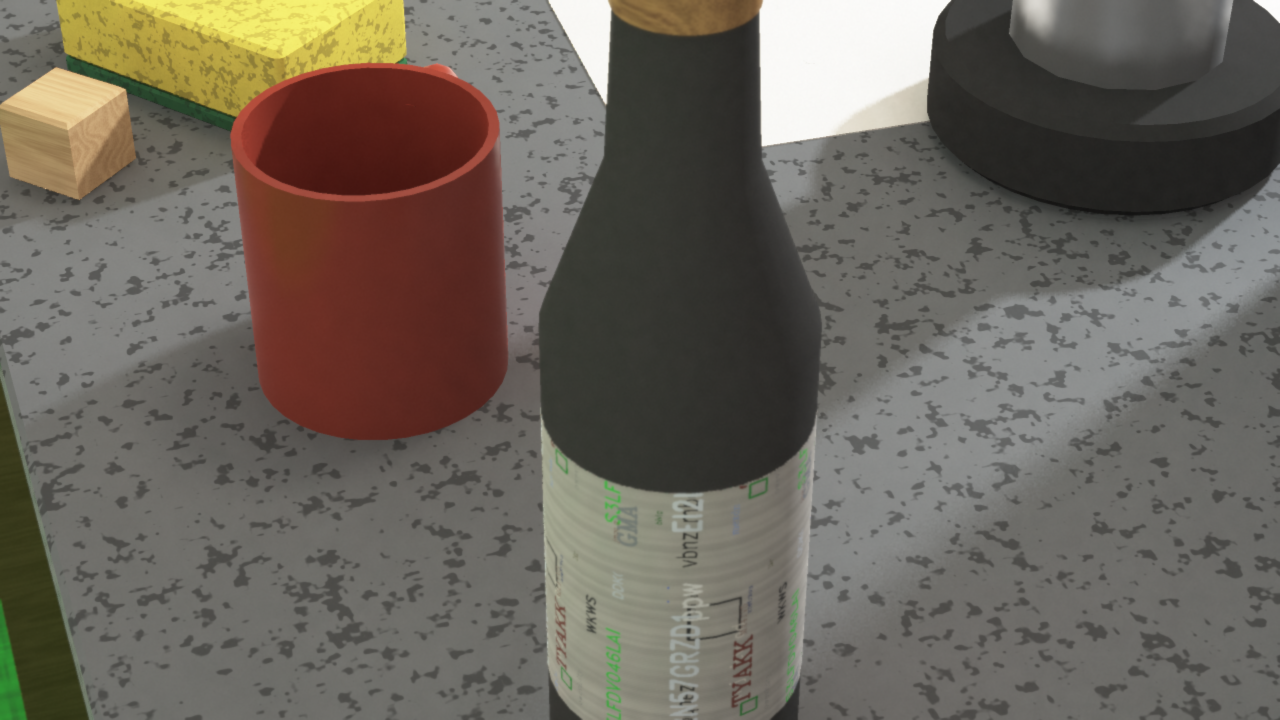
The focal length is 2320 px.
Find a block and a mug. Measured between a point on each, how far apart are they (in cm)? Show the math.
Block: pixel (67, 133), depth ≈ 76.4 cm
Mug: pixel (376, 268), depth ≈ 64.3 cm
Gap in the image plane ≈ 12.5 cm
Depth gap = 76.4 - 64.3 = 12.1 cm
Straight-line distance = sqrt(gap in the image plane^2 + depth gap^2) = sqrt(12.5^2 + 12.1^2) = 17.4 cm
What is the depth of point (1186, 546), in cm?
64.3
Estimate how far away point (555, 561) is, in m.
0.515
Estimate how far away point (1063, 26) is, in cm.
76.9
